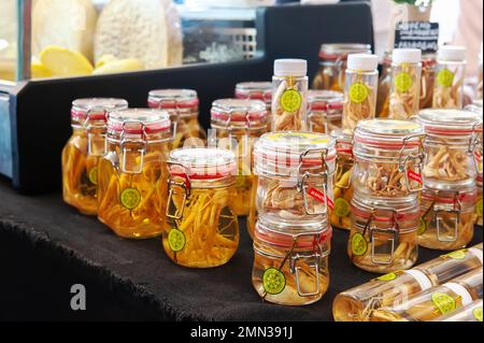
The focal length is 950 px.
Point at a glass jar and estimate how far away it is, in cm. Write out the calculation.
Pixel: (134, 172)
Endpoints: (129, 238), (140, 109)
Span in pixels = √((140 − 129)² + (238 − 109)²) = 129 px
Actual span ≈ 15.1 cm
Depth = focal length × actual span / span in pixels = 950 × 15.1 / 129 = 111.2 cm
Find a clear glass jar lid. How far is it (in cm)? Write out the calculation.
Pixel: (293, 236)
Endpoints: (254, 233), (330, 237)
Span in pixels = √((330 − 254)² + (237 − 233)²) = 76 px
Actual span ≈ 7.6 cm
Depth = focal length × actual span / span in pixels = 950 × 7.6 / 76 = 95.0 cm
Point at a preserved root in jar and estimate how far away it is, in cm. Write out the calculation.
Pixel: (86, 152)
Endpoints: (76, 208), (96, 98)
Span in pixels = √((96 − 76)² + (208 − 98)²) = 112 px
Actual span ≈ 14.0 cm
Depth = focal length × actual span / span in pixels = 950 × 14.0 / 112 = 118.8 cm
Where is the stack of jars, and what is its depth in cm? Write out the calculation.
Pixel: (293, 216)
Endpoints: (290, 304), (297, 132)
Span in pixels = √((297 − 290)² + (304 − 132)²) = 172 px
Actual span ≈ 17.2 cm
Depth = focal length × actual span / span in pixels = 950 × 17.2 / 172 = 95.0 cm
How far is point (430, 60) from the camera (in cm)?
125.6
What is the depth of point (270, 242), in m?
0.942
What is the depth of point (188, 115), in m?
1.211
